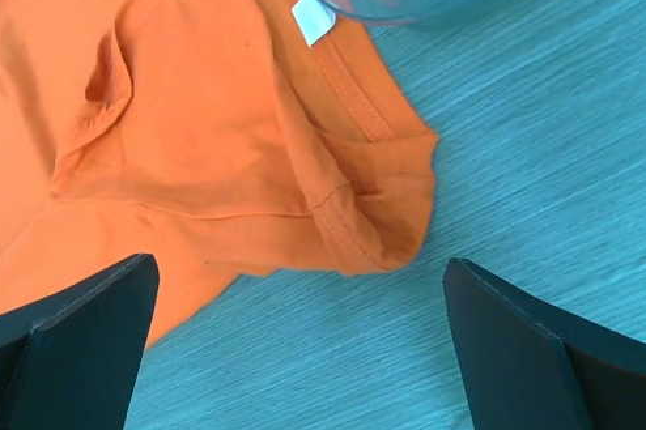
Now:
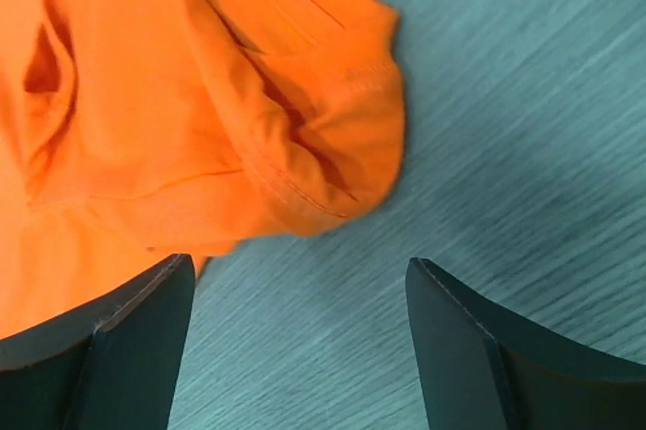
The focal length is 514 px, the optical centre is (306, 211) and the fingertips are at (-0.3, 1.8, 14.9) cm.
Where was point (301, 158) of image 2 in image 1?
[365, 224]
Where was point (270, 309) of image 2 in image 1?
[290, 322]
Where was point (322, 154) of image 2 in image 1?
[371, 221]
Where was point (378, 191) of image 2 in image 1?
[410, 256]
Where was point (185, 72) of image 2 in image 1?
[256, 129]
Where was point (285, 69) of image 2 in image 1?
[345, 151]
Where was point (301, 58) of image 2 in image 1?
[360, 146]
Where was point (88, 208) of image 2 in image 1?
[138, 215]
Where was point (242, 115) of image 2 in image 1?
[323, 182]
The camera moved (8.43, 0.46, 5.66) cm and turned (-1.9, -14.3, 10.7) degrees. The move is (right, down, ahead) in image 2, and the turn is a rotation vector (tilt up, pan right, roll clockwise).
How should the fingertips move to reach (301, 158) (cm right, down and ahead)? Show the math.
Same point in image 1: (365, 224)
Lens distortion: small
Without the rotation = (365, 224) rotated by (1.9, 14.3, -10.7) degrees = (501, 183)
Shift in x = 501 - 301 = 200 px
Pixels from centre = 501 - 306 = 195 px
Depth = (focal length * move right - pixels from centre * move ahead) / shift = (514 * 8.43 - 195 * 5.66) / 200 = (4333.02 - 1103.7) / 200 = 3229.32 / 200 = 16.1 cm
Right of the camera = (x - centre x) * depth / focal length = (301 - 306) * 16.1 / 514 = -0.2 cm
Down from the camera = (y - centre y) * depth / focal length = (158 - 211) * 16.1 / 514 = -1.7 cm
Offset = (right, down, depth) - fingertips = (-0.2, -1.7, 16.1) - (-0.3, 1.8, 14.9) = (0.1, -3.5, 1.2) cm
Between the fingers? no
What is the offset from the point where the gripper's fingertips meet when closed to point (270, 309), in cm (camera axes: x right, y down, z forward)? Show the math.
Same point in image 1: (290, 322)
Lens distortion: small
Without the rotation = (290, 322) rotated by (1.9, 14.3, -10.7) degrees = (439, 296)
Shift in x = 439 - 270 = 169 px
Pixels from centre = 439 - 306 = 133 px
Depth = (focal length * move right - pixels from centre * move ahead) / shift = (514 * 8.43 - 133 * 5.66) / 169 = (4333.02 - 752.78) / 169 = 3580.24 / 169 = 21.2 cm
Right of the camera = (x - centre x) * depth / focal length = (270 - 306) * 21.2 / 514 = -1.5 cm
Down from the camera = (y - centre y) * depth / focal length = (309 - 211) * 21.2 / 514 = 4.0 cm
Offset = (right, down, depth) - fingertips = (-1.5, 4.0, 21.2) - (-0.3, 1.8, 14.9) = (-1.2, 2.2, 6.3) cm
Between the fingers? no
